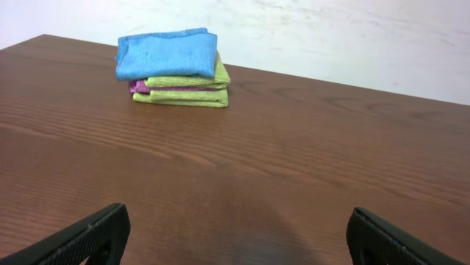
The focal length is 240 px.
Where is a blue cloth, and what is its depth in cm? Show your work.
Position in the image: (178, 52)
Endpoints: (117, 55), (216, 52)
Span in the image = sqrt((216 - 117)^2 + (55 - 52)^2) = 99 px
Real span ≈ 17.1 cm
Depth = focal length * real span / span in the image = 240 * 17.1 / 99 = 41.5 cm
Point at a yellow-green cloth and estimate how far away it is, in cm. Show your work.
Position in the image: (204, 99)
Endpoints: (134, 100), (227, 97)
Span in the image = sqrt((227 - 134)^2 + (100 - 97)^2) = 93 px
Real span ≈ 16.2 cm
Depth = focal length * real span / span in the image = 240 * 16.2 / 93 = 41.8 cm
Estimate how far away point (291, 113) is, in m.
0.46
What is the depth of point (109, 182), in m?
0.29
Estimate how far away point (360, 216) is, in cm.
8.7
